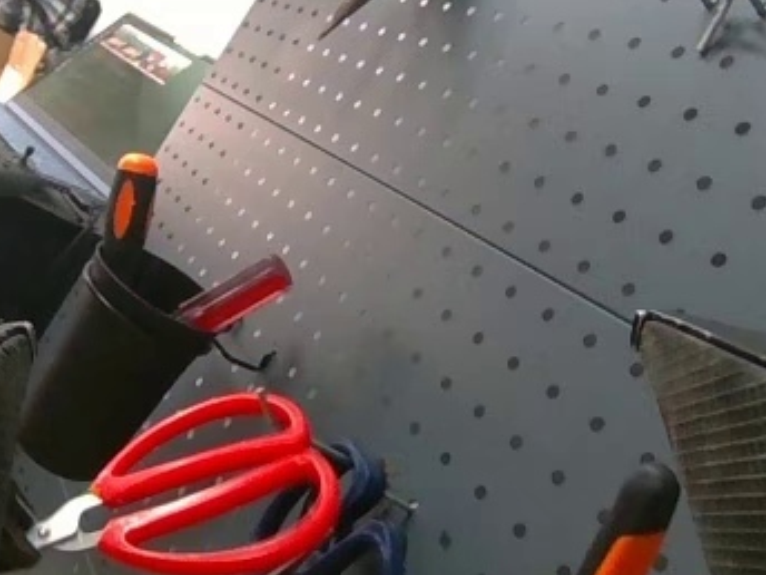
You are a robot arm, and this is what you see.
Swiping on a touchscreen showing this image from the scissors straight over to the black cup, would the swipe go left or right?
left
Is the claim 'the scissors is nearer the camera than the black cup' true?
yes
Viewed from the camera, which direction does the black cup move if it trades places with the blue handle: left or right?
right
